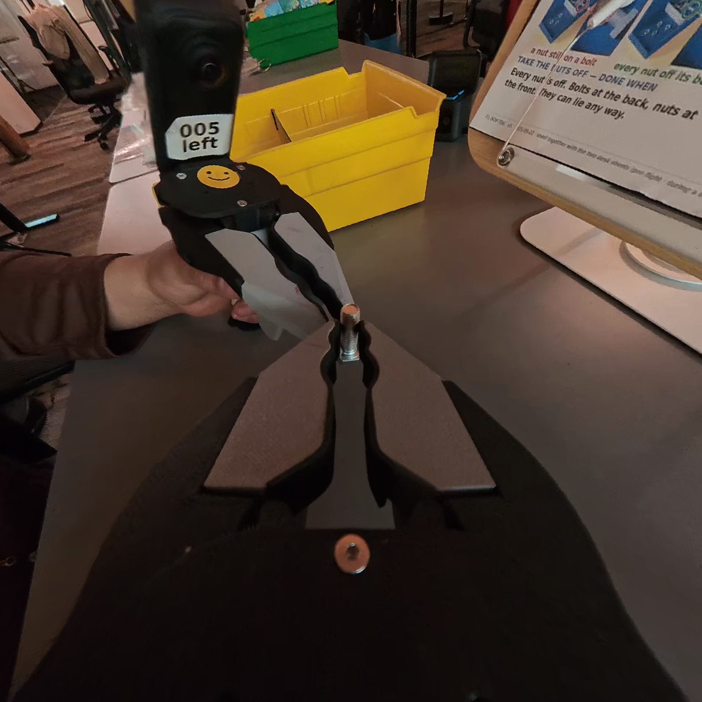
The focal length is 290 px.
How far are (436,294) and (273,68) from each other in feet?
3.664

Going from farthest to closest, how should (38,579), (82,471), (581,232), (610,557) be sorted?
(581,232), (82,471), (38,579), (610,557)

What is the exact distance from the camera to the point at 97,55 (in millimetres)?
3038

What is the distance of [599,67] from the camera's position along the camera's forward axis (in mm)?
182

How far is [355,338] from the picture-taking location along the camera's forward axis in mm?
147

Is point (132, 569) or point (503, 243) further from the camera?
point (503, 243)

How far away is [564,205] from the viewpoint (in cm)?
19.9

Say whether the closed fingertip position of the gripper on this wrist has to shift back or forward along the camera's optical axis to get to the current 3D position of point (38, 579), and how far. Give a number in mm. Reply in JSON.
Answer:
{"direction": "forward", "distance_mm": 27}

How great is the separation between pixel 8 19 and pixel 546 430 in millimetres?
7617

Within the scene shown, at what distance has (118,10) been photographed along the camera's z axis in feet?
7.730

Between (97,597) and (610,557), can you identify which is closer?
(97,597)

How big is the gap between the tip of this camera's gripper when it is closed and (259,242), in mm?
77

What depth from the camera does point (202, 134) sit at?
0.589ft

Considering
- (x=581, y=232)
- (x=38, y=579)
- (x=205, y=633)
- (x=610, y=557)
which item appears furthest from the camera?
(x=581, y=232)

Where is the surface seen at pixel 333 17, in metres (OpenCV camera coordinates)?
(-0.054, -1.018, 0.898)

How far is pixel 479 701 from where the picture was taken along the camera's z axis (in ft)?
0.121

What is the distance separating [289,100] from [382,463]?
499mm

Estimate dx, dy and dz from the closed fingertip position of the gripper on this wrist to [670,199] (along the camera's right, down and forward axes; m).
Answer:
(0.172, -0.067, 0.005)

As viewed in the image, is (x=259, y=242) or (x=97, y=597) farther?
(x=259, y=242)

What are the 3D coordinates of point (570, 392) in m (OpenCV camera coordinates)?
(0.150, 0.028, 0.202)

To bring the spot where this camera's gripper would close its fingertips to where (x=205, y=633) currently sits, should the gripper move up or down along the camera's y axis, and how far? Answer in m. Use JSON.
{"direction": "down", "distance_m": 0.053}

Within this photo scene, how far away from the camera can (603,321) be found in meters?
0.231

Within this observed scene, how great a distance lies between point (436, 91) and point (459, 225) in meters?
0.124

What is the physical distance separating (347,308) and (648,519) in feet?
0.640

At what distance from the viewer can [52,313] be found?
0.260 metres

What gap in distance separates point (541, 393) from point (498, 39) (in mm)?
2670

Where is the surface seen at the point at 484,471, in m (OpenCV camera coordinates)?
(0.031, 0.028, 0.068)
